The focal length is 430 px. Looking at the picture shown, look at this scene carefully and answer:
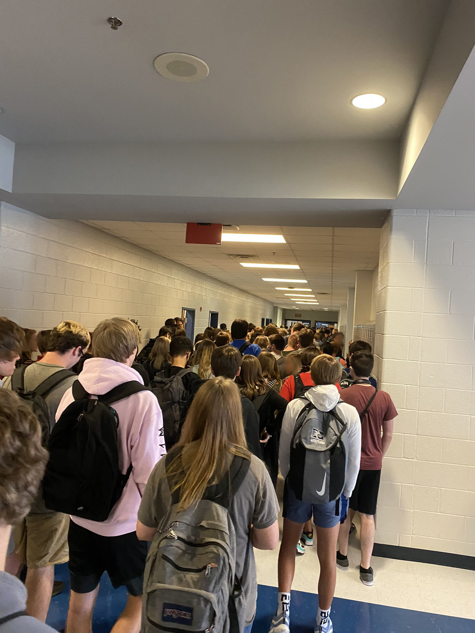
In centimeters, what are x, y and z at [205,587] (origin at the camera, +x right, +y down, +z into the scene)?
(-9, 80, 125)

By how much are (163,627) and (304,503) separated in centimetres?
120

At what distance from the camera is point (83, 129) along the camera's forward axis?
9.95 ft

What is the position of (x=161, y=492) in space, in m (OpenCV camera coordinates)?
(-0.25, 0.59, 1.42)

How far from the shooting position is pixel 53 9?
1779 mm

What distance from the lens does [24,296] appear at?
4.34 metres

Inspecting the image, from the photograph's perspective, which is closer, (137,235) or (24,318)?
(24,318)

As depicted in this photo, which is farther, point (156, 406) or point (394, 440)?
point (394, 440)

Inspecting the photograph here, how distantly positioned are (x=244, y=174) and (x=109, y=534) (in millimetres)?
2461

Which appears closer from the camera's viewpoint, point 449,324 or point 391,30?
point 391,30

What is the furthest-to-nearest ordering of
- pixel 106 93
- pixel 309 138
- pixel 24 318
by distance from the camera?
pixel 24 318 → pixel 309 138 → pixel 106 93

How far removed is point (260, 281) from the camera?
11.8 meters

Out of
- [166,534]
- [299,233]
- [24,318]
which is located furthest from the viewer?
[299,233]

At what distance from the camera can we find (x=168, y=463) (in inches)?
56.9

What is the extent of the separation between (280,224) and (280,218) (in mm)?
275

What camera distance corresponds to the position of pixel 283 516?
2.35 meters

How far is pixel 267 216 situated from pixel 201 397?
2592mm

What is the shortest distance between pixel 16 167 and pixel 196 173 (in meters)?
1.52

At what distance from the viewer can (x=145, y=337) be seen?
7867mm

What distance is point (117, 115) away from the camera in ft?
9.07

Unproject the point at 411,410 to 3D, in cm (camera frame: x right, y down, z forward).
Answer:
(131, 71, 322)

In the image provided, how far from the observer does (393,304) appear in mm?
3244

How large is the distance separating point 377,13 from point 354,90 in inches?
24.1
